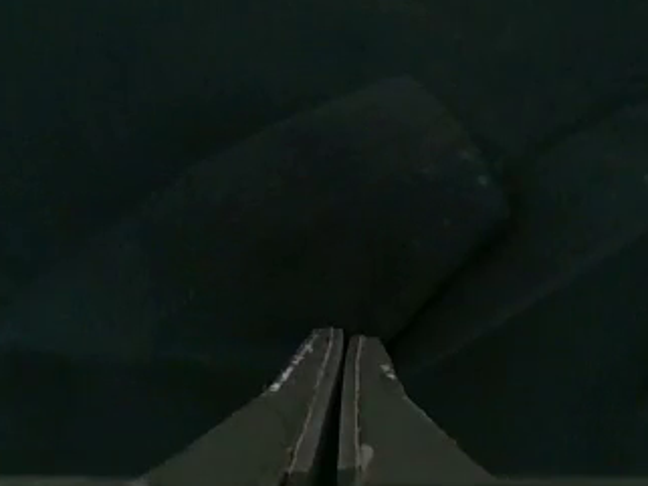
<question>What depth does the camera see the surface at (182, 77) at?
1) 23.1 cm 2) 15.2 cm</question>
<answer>1</answer>
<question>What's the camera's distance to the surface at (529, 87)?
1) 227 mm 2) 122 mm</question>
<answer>1</answer>
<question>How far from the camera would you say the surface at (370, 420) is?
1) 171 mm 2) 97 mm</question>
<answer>2</answer>
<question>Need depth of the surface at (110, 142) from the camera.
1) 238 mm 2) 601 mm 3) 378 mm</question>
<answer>1</answer>
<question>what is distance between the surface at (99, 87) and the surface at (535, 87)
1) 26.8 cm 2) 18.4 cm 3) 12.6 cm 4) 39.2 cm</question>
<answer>3</answer>
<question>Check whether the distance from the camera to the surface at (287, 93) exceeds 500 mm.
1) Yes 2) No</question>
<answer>2</answer>
